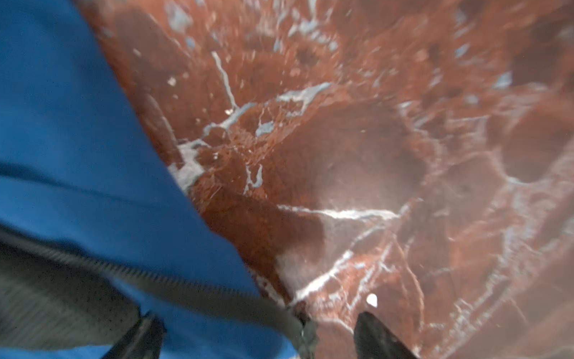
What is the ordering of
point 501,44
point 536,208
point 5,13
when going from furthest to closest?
point 536,208, point 501,44, point 5,13

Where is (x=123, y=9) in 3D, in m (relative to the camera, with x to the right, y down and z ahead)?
(-0.057, -0.055, 0.078)

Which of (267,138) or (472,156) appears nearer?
(267,138)

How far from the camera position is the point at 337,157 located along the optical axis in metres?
0.11

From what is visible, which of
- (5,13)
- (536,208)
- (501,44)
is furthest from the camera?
(536,208)

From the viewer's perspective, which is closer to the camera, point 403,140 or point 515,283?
point 403,140

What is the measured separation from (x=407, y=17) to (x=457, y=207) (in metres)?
0.08

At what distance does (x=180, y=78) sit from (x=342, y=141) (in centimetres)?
7.0

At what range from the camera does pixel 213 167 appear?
0.10m

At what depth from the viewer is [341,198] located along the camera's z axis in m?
0.11

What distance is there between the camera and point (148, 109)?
0.289ft

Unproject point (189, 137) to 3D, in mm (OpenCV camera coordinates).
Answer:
(-40, -16, 94)

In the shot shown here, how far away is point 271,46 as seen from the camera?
91mm

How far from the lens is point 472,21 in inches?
4.12

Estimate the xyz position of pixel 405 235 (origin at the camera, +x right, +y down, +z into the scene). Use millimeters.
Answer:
(57, 26, 127)

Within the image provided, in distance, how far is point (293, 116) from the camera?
10.0 cm

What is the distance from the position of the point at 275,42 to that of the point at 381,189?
7.5cm

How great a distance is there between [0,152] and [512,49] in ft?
0.64

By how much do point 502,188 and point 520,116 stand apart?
0.03 meters

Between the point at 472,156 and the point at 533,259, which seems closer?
the point at 472,156

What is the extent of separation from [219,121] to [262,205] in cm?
3.9

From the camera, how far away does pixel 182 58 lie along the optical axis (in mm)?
86

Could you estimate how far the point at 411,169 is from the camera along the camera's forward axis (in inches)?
4.62
